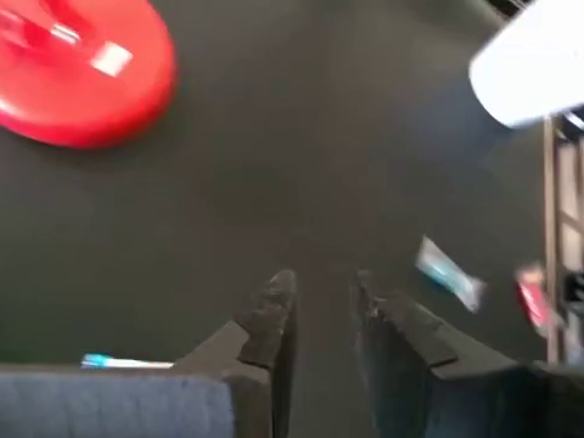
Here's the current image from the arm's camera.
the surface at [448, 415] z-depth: 53 mm.
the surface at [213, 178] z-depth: 329 mm.
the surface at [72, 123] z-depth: 269 mm.
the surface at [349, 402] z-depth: 323 mm.
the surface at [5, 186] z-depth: 263 mm.
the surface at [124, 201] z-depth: 293 mm.
